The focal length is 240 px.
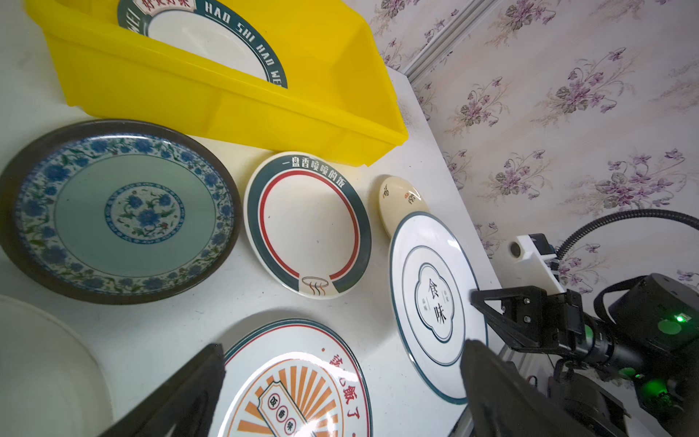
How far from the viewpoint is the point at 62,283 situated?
159mm

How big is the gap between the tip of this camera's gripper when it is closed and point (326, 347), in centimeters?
18.3

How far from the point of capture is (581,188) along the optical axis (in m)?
0.563

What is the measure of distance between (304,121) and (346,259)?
0.543ft

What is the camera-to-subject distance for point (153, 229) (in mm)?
209

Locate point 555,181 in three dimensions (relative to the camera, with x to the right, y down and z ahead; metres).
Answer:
(0.511, -0.078, 0.593)

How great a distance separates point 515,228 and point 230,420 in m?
0.734

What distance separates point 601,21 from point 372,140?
1.974ft

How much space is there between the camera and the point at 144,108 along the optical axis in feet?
0.690

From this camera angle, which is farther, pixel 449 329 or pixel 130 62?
pixel 449 329

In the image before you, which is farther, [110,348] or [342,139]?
[342,139]

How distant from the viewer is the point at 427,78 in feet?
2.560

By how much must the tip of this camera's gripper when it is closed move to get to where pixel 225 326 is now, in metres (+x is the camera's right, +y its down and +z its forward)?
(-0.106, 0.041, 0.124)

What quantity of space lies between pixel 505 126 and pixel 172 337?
79.1cm

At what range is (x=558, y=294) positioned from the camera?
290mm

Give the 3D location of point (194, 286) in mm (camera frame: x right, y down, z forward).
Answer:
(-123, 54, 200)

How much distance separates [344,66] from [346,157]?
7.51 inches

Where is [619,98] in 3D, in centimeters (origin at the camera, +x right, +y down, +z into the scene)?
(57.2, -22.9, 50.8)

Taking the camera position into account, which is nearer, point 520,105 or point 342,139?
point 342,139

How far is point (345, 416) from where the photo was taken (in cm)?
24.8

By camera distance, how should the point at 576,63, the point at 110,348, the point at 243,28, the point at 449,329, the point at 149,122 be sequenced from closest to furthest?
the point at 110,348
the point at 149,122
the point at 449,329
the point at 243,28
the point at 576,63

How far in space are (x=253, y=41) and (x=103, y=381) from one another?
1.263ft

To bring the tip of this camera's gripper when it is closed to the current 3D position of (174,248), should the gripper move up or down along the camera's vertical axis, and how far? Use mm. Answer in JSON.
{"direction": "up", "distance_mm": 24}

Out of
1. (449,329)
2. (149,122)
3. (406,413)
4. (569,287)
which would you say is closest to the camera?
(149,122)

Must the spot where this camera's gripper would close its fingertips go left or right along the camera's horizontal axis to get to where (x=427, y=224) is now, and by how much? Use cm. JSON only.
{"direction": "right", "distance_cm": 9.9}

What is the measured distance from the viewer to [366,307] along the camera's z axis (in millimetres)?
324

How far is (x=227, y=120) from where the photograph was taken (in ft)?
0.800
